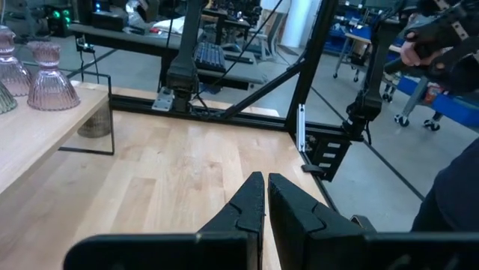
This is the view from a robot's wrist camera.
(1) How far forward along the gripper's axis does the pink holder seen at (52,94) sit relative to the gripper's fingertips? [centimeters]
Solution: The approach-axis offset between the TCP and the pink holder seen at (52,94) is 27.1 cm.
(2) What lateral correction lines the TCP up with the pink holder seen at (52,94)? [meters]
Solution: Measured left/right from the fingertips, the pink holder seen at (52,94) sits 0.301 m to the left.
